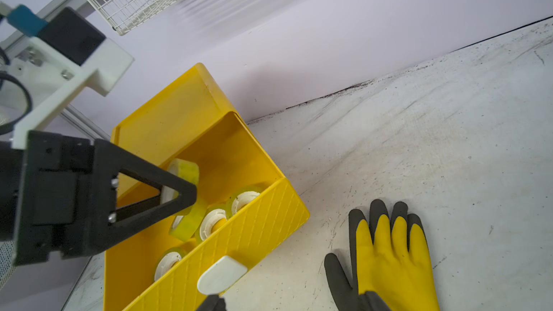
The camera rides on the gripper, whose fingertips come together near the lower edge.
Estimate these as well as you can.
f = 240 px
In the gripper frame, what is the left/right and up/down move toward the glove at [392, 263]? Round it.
13 cm right, 14 cm down

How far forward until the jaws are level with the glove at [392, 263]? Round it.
Approx. 15 cm

